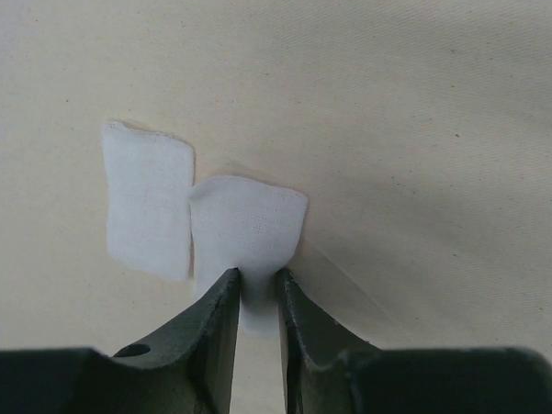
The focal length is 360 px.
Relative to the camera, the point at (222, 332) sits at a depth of 8.4 cm.
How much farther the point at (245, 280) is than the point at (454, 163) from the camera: 4.2 cm.
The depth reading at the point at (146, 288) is 18.1 cm.
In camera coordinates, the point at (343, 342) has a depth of 7.6 cm.
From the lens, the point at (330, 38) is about 11.1 cm away.
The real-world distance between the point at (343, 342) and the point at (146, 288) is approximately 13.3 cm.
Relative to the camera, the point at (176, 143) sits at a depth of 14.4 cm.
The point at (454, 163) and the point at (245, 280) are 9.1 cm apart.
